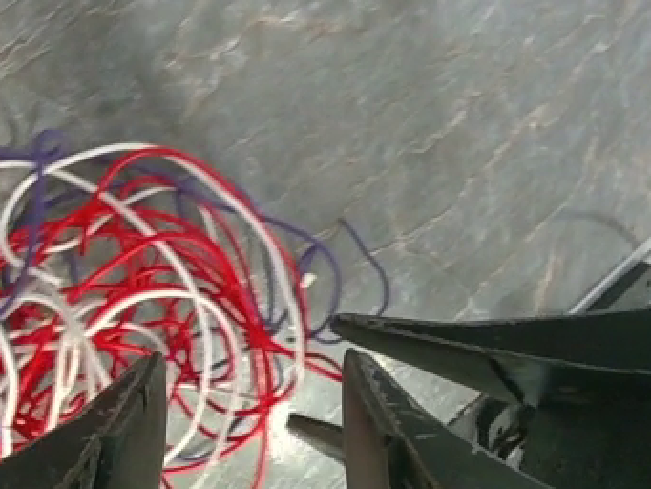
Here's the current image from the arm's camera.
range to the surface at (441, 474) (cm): 8.5
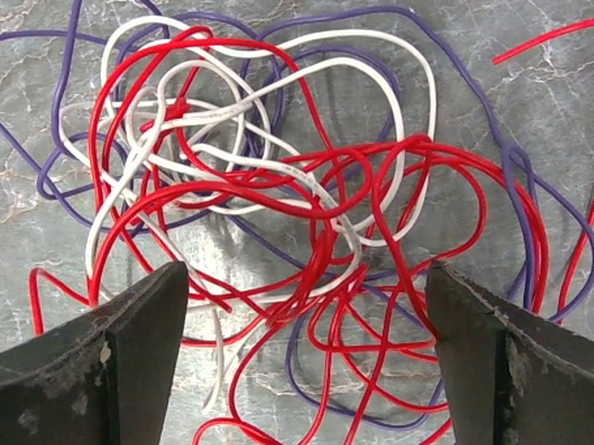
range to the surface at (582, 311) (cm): 16.2
